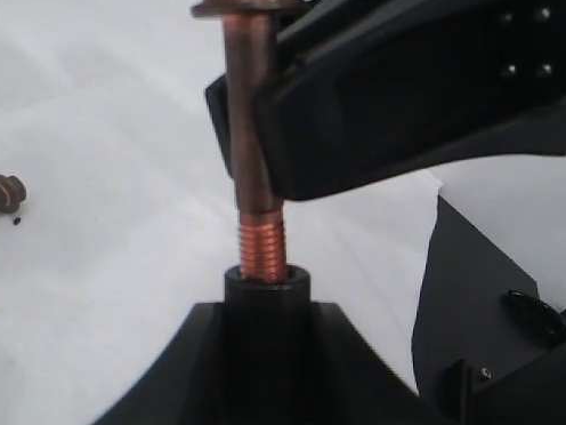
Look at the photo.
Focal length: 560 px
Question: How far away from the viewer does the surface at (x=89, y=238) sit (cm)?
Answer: I'd say 28.8 cm.

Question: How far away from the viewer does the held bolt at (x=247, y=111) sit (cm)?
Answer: I'd say 10.0 cm.

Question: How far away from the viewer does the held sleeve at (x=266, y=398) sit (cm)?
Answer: I'd say 10.4 cm.

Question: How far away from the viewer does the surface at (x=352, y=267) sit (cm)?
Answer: I'd say 43.1 cm.

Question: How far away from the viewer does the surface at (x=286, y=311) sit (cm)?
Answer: I'd say 10.4 cm.

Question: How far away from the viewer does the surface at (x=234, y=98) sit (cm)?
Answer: I'd say 10.1 cm.

